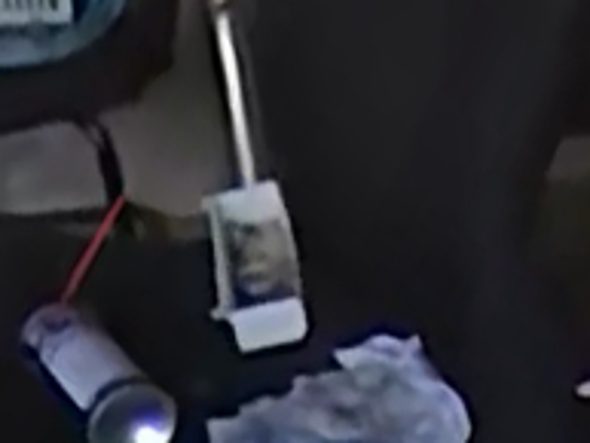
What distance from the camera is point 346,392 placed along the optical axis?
1.106 metres

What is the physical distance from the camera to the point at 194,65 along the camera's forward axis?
235.9 cm

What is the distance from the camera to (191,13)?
7.754 ft

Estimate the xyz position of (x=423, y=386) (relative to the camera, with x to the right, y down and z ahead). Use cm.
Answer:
(7.7, 9.9, 106.9)

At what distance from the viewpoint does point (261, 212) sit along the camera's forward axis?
133.8 centimetres

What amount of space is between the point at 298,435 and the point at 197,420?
2.98 inches

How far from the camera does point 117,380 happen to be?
3.504 ft

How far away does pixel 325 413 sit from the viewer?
1.081m

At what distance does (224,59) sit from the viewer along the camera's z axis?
2343mm

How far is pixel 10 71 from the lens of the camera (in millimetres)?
2366

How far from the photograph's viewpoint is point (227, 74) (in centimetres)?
234.5

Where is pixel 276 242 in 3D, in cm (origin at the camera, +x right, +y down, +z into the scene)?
(-1.3, 1.6, 131.3)

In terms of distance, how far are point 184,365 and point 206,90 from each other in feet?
3.811

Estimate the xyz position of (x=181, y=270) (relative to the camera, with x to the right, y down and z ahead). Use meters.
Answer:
(-0.079, 0.034, 1.268)

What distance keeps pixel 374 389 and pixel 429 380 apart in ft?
0.141
